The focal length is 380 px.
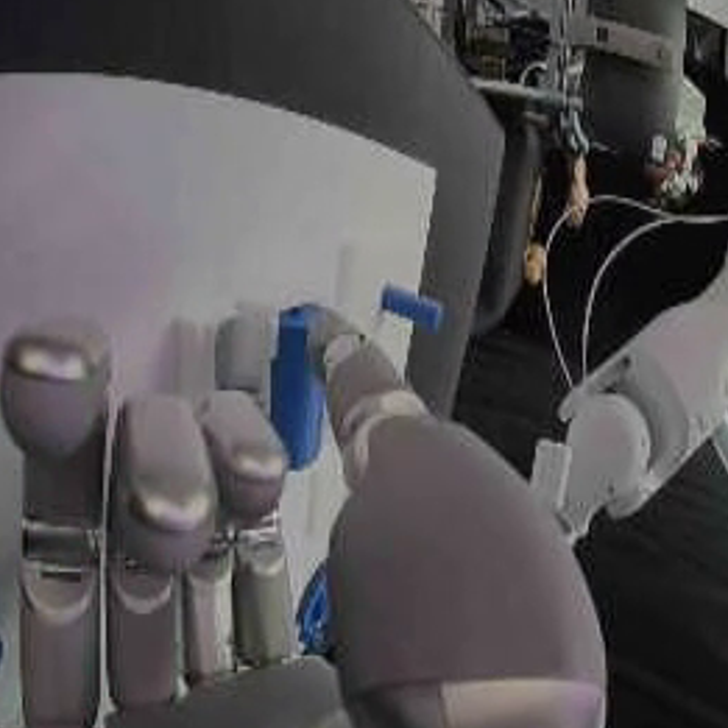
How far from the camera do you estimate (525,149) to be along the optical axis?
1299 mm

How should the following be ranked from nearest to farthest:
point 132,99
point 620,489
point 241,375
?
point 132,99
point 241,375
point 620,489

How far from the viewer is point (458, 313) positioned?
574 mm

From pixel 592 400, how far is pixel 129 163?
35.9 centimetres

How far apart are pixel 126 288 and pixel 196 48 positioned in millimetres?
70

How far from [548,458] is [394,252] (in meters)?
0.186

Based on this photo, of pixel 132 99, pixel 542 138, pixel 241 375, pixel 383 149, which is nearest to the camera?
pixel 132 99

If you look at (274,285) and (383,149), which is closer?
(274,285)

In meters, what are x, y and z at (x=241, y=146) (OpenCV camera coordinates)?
(-0.042, -0.066, 0.127)

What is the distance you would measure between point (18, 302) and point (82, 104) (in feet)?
0.148

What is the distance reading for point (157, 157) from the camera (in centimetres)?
9.8

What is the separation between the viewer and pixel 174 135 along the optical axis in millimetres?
101

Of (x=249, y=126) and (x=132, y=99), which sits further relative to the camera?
(x=249, y=126)

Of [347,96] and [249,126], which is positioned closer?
[249,126]

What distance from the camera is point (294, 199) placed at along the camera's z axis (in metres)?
0.161

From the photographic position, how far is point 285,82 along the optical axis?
0.146 meters

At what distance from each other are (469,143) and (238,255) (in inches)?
14.43

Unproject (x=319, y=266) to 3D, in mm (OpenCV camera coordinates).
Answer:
(-22, -40, 190)

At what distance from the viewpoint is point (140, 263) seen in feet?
0.333

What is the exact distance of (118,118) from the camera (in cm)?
8.3

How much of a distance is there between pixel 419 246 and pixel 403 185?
0.223ft

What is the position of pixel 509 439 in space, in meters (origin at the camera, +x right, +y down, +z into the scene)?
(0.727, 0.277, 1.802)

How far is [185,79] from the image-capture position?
0.342 feet
